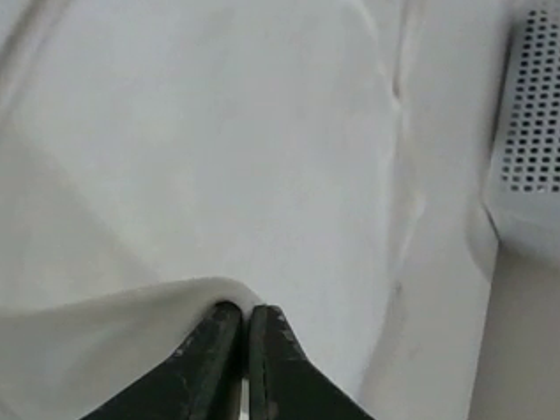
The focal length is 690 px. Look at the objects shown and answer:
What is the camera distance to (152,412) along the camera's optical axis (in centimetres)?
8.5

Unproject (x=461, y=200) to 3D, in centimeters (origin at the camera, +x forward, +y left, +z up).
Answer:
(67.0, -17.5, 0.9)

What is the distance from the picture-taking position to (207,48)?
0.883 ft

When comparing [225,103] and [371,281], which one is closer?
[225,103]

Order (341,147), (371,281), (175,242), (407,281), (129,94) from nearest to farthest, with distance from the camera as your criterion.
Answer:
(129,94) → (175,242) → (341,147) → (371,281) → (407,281)

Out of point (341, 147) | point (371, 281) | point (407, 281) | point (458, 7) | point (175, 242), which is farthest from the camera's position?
point (458, 7)

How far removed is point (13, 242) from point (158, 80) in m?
0.083

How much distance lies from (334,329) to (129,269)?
20.4 centimetres

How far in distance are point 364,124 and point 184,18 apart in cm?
19.2

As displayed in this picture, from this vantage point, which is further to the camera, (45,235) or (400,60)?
(400,60)

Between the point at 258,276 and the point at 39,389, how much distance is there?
0.141 meters

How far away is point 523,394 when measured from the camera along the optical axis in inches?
34.01

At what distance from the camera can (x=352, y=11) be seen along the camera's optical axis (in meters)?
0.389

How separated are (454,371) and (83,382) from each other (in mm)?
595

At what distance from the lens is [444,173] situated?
0.603m

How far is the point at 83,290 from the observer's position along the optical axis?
0.217 metres

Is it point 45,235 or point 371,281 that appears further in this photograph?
point 371,281

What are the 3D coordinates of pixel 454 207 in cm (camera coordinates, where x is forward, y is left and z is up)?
(65.2, -16.4, 0.2)

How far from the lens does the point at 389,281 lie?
1.649ft

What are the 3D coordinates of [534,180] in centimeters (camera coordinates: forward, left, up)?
(71.5, -26.2, 2.9)

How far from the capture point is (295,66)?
1.105 ft

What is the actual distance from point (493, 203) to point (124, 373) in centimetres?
60.6

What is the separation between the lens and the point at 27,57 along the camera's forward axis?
19.3cm
